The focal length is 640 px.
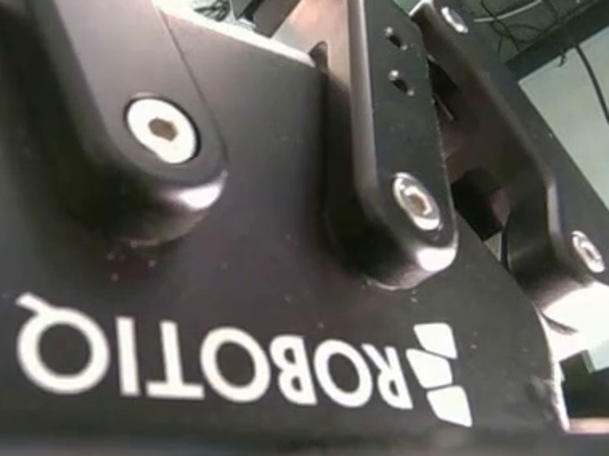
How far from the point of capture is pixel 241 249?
8.2cm

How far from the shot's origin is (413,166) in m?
0.100

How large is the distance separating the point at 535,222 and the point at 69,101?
0.296ft

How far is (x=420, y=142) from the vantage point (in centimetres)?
10.6

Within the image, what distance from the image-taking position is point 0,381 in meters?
0.057

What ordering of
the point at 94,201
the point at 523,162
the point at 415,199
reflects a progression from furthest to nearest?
the point at 523,162 → the point at 415,199 → the point at 94,201

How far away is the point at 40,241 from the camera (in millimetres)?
66

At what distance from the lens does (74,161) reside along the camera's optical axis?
0.067 metres

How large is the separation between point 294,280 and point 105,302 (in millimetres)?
27

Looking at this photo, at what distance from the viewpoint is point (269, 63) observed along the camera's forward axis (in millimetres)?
106

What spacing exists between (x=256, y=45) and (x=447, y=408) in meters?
0.064

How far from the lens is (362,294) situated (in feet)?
0.298

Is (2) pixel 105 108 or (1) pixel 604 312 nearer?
(2) pixel 105 108

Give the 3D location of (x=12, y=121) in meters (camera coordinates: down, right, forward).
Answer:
(-0.013, -0.034, 0.072)

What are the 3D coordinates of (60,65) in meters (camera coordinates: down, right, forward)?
(-0.018, -0.028, 0.069)

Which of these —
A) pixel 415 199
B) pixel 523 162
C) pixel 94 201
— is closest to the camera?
pixel 94 201

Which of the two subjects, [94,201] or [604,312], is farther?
[604,312]

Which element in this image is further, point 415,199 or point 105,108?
point 415,199

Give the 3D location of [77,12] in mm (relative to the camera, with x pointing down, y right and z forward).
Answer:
(-26, -27, 74)

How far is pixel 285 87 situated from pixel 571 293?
2.46 inches

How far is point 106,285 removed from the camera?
68mm

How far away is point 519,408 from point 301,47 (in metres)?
0.077

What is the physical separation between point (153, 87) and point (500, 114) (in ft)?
0.281
